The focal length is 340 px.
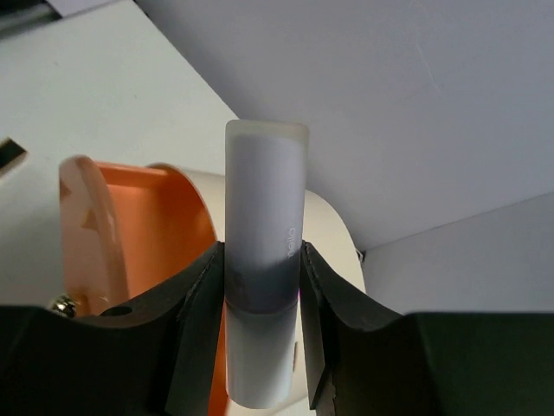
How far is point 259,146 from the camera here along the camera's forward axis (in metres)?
0.12

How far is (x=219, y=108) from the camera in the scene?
0.64m

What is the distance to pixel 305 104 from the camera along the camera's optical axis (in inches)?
25.56

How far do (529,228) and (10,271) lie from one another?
2.468ft

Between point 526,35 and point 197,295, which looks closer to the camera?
point 197,295

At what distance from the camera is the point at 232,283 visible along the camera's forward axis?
5.21 inches

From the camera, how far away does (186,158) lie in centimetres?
54.1

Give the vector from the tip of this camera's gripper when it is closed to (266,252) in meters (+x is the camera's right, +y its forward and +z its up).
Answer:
(0.002, -0.023, 0.002)

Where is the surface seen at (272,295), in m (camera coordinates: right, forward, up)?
(-0.002, 0.131, -0.032)

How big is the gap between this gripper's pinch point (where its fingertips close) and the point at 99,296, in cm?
9.5

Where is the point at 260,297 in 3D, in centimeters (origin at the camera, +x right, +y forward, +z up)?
(-0.7, 13.0, -3.2)

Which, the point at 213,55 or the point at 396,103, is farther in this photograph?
the point at 213,55

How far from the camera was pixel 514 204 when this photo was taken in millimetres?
641

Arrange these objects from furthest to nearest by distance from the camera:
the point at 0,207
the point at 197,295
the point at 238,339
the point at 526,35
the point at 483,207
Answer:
1. the point at 483,207
2. the point at 526,35
3. the point at 0,207
4. the point at 238,339
5. the point at 197,295

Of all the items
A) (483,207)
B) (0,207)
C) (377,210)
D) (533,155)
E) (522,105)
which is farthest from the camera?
(377,210)

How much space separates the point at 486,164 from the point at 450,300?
25.4cm

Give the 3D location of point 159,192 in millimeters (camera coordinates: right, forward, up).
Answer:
(-91, 261, 16)

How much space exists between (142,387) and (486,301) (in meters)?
0.62

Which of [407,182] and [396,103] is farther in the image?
[407,182]

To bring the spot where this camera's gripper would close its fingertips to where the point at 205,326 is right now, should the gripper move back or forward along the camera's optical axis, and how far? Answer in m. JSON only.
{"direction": "back", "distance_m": 0.047}

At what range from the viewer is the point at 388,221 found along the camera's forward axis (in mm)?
774

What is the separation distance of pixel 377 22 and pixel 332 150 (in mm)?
247

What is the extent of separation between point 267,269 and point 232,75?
2.000 feet

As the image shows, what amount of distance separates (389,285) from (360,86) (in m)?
0.41

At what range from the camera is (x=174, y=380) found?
0.07 meters

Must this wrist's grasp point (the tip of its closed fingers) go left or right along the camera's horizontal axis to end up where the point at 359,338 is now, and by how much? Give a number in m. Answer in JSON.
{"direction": "right", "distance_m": 0.017}

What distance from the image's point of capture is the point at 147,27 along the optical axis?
57.8cm
